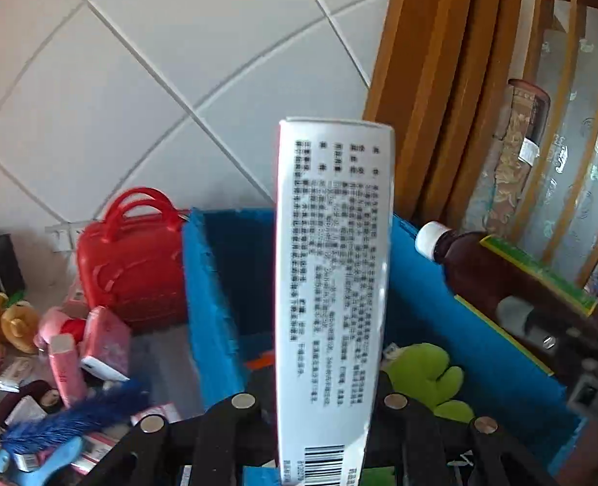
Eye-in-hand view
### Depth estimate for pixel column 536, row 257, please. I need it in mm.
1075 mm

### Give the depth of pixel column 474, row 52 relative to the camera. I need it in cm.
62.0 cm

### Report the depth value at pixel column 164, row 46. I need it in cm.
50.7 cm

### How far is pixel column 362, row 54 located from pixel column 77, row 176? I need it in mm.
787 mm

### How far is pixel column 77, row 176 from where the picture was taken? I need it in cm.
56.0 cm

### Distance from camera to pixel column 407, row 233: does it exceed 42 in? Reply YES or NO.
NO

